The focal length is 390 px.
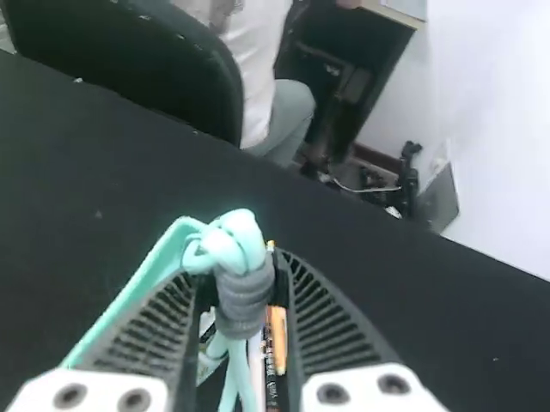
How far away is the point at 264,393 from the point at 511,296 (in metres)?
0.335

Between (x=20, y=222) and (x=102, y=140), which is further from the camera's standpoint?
(x=102, y=140)

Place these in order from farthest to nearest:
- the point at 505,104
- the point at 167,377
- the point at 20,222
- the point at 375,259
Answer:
the point at 505,104
the point at 375,259
the point at 20,222
the point at 167,377

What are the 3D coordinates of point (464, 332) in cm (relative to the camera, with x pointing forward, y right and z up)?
(41.8, 20.7, -14.1)

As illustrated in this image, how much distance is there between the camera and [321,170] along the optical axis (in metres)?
1.360

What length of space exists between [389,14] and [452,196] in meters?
0.544

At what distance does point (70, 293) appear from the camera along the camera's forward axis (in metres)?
0.343

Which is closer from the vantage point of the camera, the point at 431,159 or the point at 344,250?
the point at 344,250

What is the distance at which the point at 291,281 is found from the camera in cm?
11.2

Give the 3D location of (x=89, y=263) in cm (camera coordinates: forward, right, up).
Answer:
(36.8, -16.9, -5.9)

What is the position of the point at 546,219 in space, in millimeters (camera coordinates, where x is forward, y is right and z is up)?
(806, 571, -39)

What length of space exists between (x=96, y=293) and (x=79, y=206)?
0.351 ft

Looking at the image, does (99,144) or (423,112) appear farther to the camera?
(423,112)

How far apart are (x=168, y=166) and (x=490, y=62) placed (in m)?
1.018

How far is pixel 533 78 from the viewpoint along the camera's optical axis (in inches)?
36.94

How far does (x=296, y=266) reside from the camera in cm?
12.3

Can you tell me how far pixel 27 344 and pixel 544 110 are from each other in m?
1.051

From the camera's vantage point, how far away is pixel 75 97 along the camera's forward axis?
0.527 meters

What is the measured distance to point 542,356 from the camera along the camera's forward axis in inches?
16.60

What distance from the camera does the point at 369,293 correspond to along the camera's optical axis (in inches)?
16.60

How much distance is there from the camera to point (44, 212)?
39.3 cm

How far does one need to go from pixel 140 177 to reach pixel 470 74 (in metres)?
1.094

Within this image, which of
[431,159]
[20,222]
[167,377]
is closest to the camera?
[167,377]
